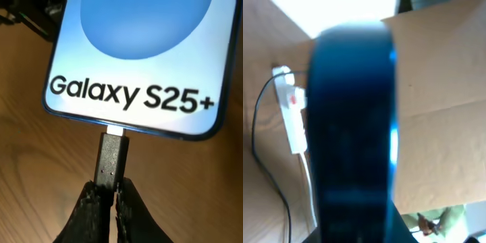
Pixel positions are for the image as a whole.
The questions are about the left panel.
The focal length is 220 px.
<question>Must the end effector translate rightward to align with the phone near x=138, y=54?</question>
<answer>yep</answer>
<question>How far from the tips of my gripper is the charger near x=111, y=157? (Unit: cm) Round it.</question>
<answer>It measures 2 cm.</answer>
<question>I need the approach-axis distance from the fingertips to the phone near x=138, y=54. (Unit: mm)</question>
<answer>7 mm more.</answer>
